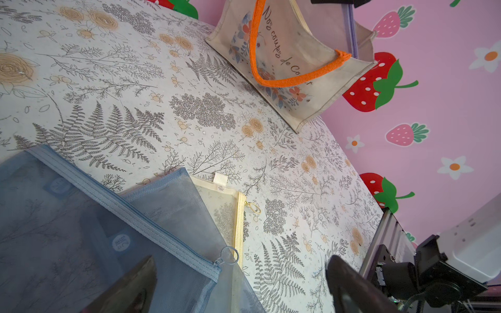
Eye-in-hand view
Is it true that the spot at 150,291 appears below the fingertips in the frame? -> Yes.
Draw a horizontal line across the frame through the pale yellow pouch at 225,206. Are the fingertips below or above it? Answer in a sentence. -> The fingertips appear below the pale yellow pouch at 225,206 in the frame.
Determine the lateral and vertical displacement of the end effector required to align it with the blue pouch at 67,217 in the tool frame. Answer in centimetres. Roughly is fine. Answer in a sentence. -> The alignment correction needed for the blue pouch at 67,217 in the gripper's own frame is 17 centimetres to the left and 3 centimetres down.
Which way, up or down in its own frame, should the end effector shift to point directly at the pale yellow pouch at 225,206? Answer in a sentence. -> In the end effector's frame, the vertical direction toward the pale yellow pouch at 225,206 is down.
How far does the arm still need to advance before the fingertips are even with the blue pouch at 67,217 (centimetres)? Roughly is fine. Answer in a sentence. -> Depth-wise, along the approach, the blue pouch at 67,217 lies in front of the fingers by 7 centimetres.
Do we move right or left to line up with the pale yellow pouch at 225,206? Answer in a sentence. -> To center on the pale yellow pouch at 225,206, the arm must translate left.
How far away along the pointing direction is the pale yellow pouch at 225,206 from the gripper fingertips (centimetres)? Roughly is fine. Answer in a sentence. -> Only counting the approach direction, the pale yellow pouch at 225,206 is forward of the fingertip plane by 14 centimetres.
